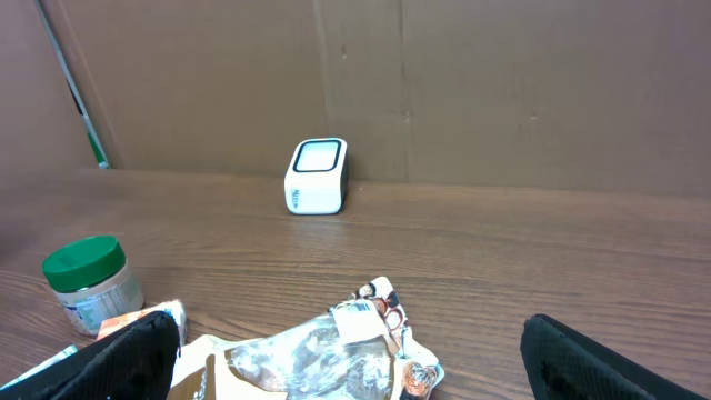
(1) Vector, fingertips to the green-lidded jar, camera axes x right, y down, z forward, mm.
Solution: (-250, 45, 249)
(2) Quick one: the green lid relative to the gripper fingertips, in mm, axes x right, y down, z forward?
Solution: (-255, 24, 253)
